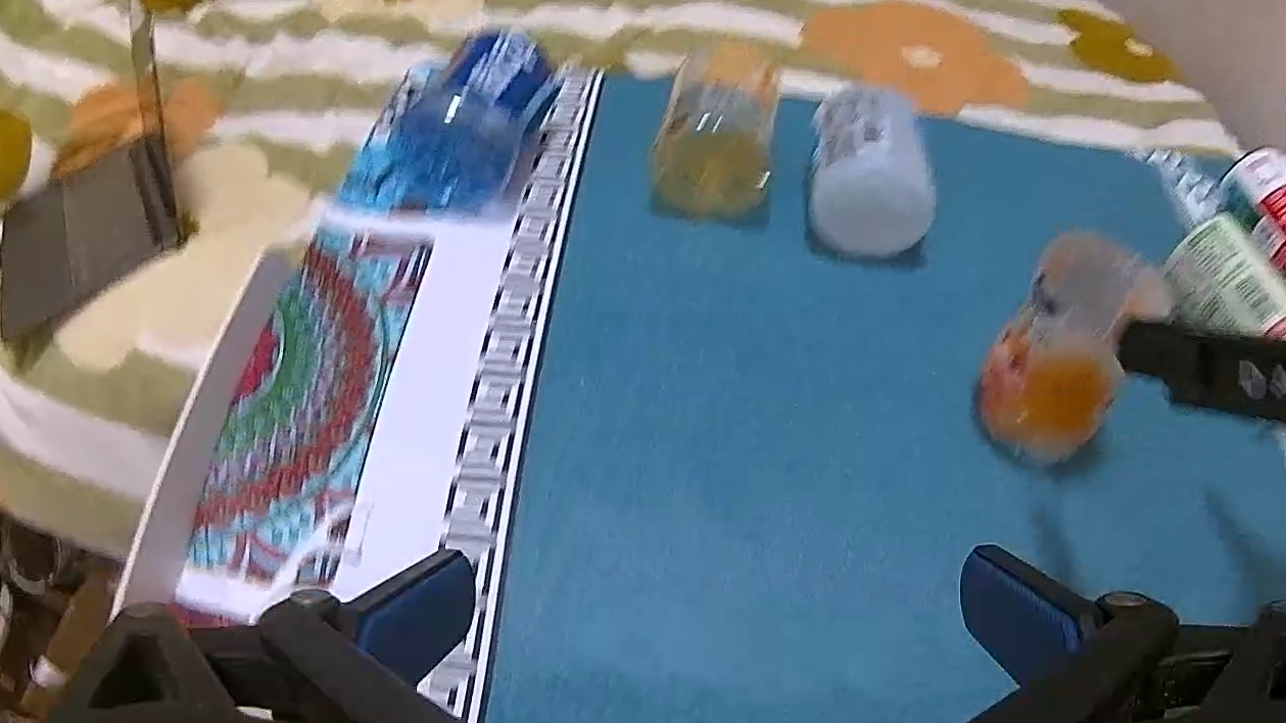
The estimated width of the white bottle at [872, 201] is 5.6 cm.
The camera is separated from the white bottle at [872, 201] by 34.0 cm.
